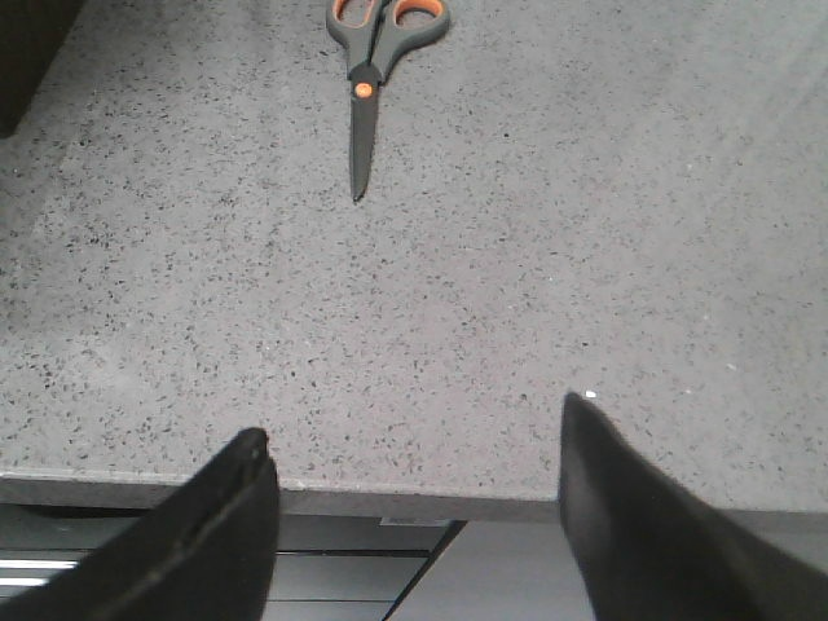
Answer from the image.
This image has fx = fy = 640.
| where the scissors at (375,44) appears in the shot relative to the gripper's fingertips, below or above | above |
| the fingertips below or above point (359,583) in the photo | above |
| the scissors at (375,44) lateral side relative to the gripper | left |
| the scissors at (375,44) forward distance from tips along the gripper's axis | 33.4 centimeters |
